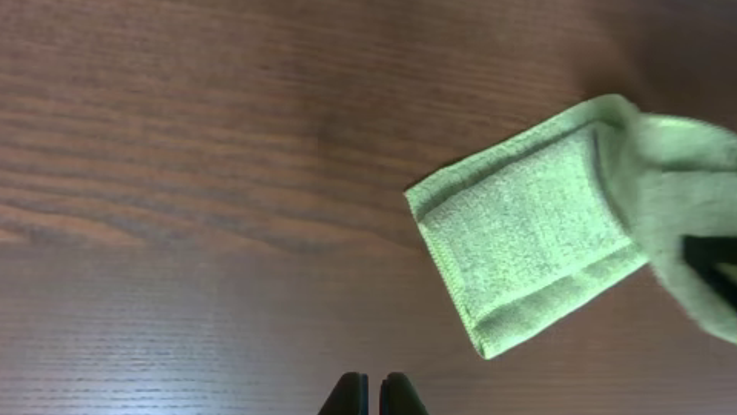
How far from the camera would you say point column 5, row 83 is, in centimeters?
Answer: 26.9 centimeters.
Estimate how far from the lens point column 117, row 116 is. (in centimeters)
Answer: 28.0 centimeters.
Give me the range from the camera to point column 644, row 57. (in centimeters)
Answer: 35.9 centimeters.
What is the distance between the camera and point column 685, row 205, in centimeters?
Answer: 23.6 centimeters.
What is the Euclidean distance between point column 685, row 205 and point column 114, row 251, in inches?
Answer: 11.6 inches.
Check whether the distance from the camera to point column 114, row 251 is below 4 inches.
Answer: No.
